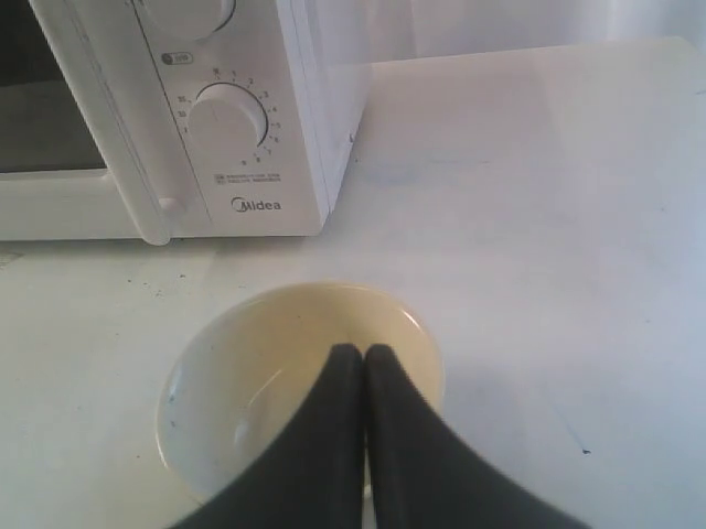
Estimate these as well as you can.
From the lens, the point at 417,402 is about 9.1 centimetres away.
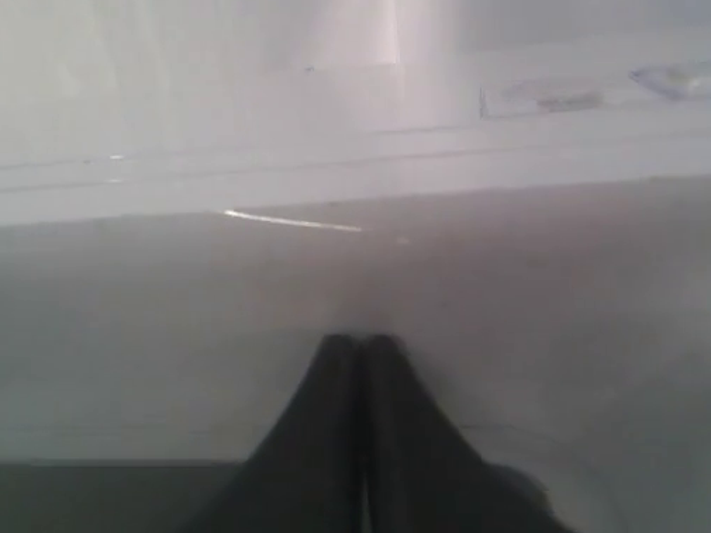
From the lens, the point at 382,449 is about 9.0 centimetres away.
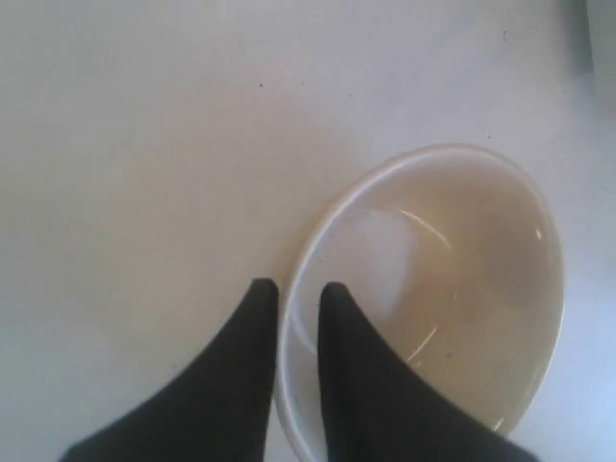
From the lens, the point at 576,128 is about 26.4 centimetres away.
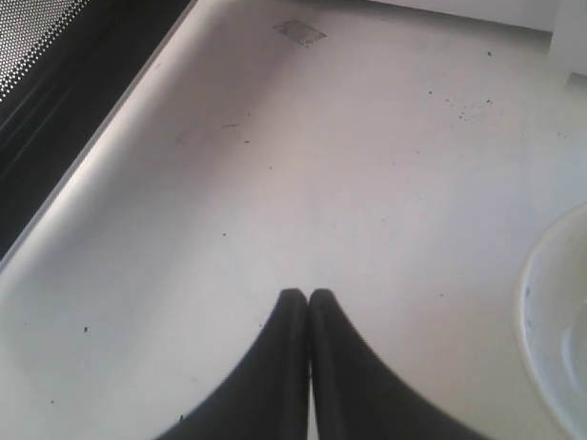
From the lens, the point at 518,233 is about 26.8 centimetres away.
